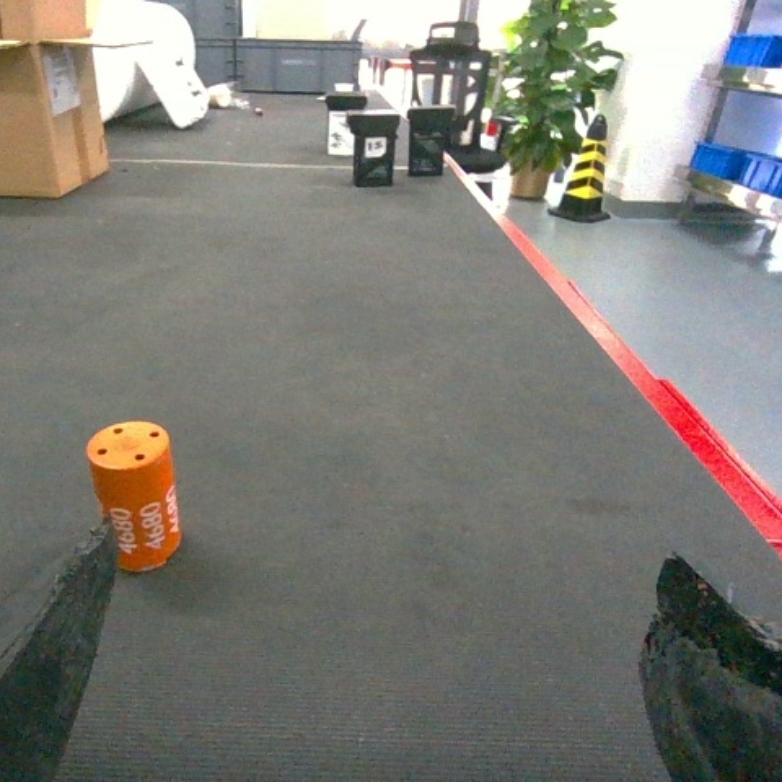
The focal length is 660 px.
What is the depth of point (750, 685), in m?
0.076
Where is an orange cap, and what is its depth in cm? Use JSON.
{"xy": [137, 494], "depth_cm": 35.3}
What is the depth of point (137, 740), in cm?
30.1
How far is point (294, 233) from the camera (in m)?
0.996
